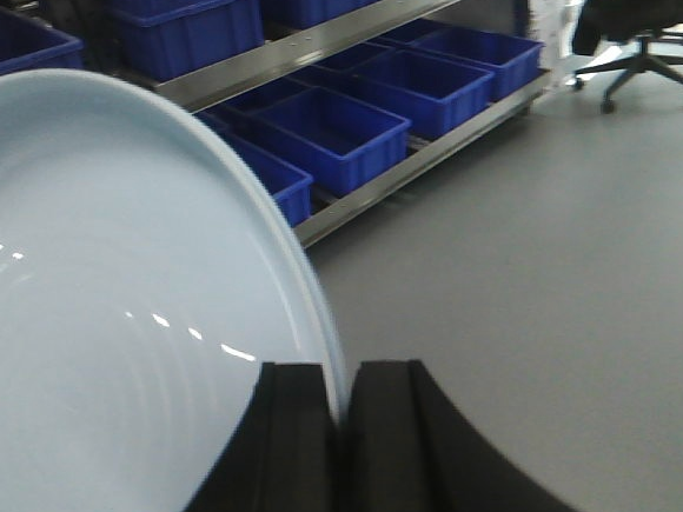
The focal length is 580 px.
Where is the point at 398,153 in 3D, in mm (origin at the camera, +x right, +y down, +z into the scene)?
(199, -358, 2026)

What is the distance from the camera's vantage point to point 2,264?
0.559 feet

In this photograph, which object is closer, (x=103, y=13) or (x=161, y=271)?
(x=161, y=271)

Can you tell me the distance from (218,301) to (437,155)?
82.72 inches

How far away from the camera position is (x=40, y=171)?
16.8 centimetres

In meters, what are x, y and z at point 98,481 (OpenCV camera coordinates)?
(-0.067, 0.063, 0.163)

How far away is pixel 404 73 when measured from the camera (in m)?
2.548

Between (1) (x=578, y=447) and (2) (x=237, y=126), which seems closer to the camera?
(1) (x=578, y=447)

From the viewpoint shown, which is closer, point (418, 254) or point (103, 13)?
point (103, 13)

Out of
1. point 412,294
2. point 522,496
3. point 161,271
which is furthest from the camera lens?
point 412,294

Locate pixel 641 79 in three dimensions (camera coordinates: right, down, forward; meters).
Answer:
(1.495, -0.884, 2.926)

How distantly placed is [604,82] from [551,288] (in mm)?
1725

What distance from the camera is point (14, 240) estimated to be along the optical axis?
0.170 metres

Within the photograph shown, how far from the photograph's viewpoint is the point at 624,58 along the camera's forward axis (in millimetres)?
2758

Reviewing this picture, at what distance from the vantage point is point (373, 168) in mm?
1957

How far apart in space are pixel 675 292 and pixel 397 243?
34.22 inches

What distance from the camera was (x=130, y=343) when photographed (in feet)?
0.530

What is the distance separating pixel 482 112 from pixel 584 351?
1.128m

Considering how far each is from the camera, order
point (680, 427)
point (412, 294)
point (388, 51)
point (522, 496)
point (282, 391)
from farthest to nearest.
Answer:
point (388, 51) → point (412, 294) → point (680, 427) → point (282, 391) → point (522, 496)

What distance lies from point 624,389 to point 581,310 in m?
0.293

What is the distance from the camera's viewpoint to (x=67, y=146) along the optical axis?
165 mm

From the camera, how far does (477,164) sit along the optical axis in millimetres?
2503

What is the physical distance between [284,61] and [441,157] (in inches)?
31.36
